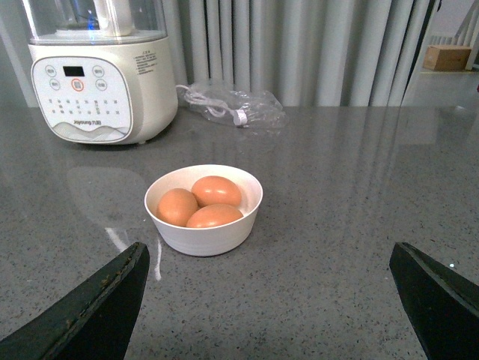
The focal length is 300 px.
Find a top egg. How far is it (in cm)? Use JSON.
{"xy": [213, 189], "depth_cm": 31.5}
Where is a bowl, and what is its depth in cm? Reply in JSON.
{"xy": [208, 241], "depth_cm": 26.5}
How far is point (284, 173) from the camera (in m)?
0.43
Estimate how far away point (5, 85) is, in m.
0.73
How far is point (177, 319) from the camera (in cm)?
23.0
